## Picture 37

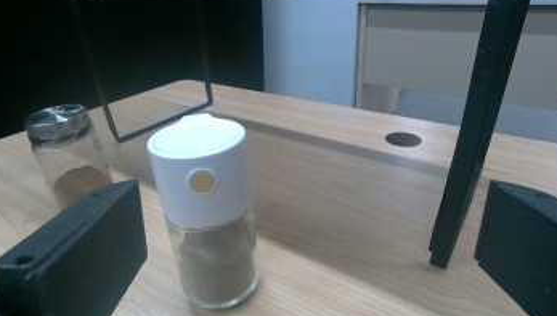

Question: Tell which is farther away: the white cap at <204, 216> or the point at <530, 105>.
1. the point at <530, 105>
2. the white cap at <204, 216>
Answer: 1. the point at <530, 105>

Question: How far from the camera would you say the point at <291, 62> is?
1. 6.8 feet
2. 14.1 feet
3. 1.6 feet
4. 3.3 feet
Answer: 1. 6.8 feet

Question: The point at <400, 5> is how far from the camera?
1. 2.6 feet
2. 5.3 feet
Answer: 2. 5.3 feet

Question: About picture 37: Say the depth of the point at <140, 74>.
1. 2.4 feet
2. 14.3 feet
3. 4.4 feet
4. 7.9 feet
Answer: 3. 4.4 feet

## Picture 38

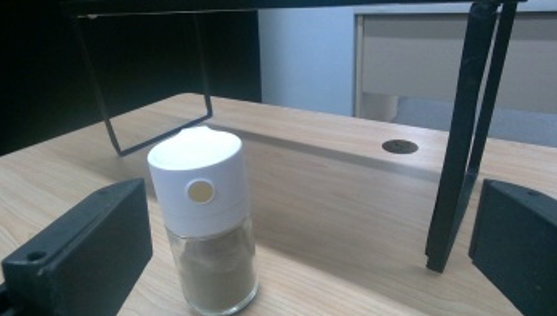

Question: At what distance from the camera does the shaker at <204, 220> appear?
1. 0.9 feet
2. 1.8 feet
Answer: 1. 0.9 feet

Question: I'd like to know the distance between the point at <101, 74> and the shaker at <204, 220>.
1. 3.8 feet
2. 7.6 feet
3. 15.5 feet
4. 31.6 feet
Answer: 1. 3.8 feet

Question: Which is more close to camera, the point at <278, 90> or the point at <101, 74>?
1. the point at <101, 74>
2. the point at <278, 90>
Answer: 1. the point at <101, 74>

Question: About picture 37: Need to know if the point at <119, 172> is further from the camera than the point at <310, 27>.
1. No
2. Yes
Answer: 1. No

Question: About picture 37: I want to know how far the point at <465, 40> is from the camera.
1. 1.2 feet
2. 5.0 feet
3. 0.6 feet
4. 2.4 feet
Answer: 2. 5.0 feet

